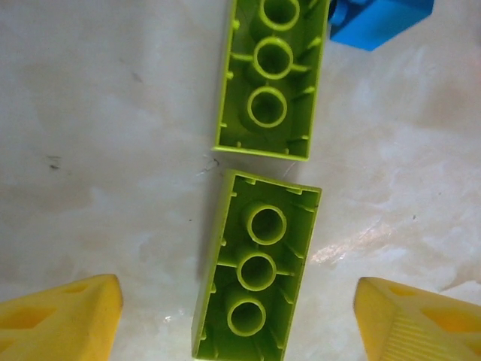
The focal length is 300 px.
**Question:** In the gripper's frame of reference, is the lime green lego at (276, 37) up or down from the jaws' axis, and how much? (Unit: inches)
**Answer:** 2.9 inches up

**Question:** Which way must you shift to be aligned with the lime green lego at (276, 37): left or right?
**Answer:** right

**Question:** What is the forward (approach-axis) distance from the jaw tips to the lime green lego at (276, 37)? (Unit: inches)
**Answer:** 1.7 inches

